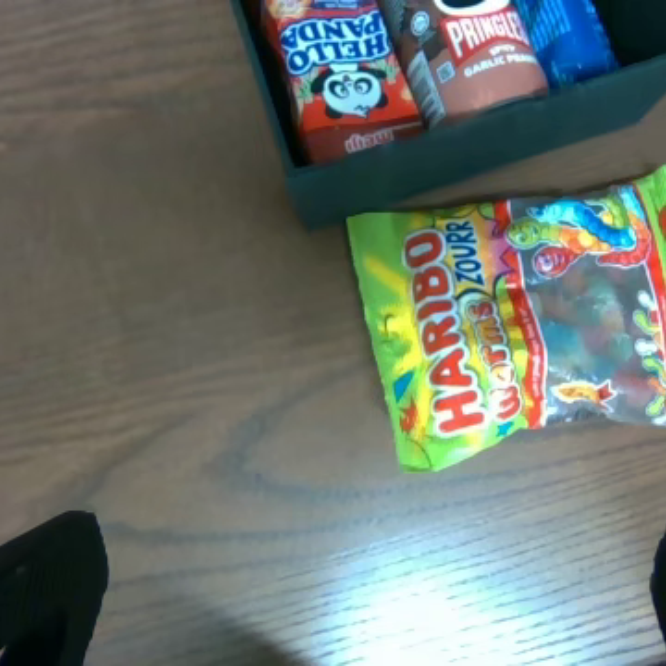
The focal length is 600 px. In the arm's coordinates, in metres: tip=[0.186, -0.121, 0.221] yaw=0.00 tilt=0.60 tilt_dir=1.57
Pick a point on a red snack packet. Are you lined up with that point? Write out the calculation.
Red snack packet: pixel (356, 110)
Going straight down, the gripper lands at: (371, 456)
Offset right in the image: about -0.009 m
Offset up in the image: about 0.171 m
Image right, in the arm's axes = (cos(yaw), sin(yaw)) = (cos(0.00), sin(0.00)) = (1.000, 0.000)
Image up, in the arm's axes = (-sin(yaw), cos(yaw)) = (0.000, 1.000)
Move = offset right * image right + offset up * image up = -0.009 * (1.000, 0.000) + 0.171 * (0.000, 1.000) = (-0.009, 0.171) m
Target = tip + move = (0.186, -0.121) + (-0.009, 0.171) = (0.177, 0.050) m
Distance to move = sqrt((-0.009)^2 + 0.171^2) = 0.171 m
Lined up (within 0.02 m)? 0.171 >= 0.02, so no
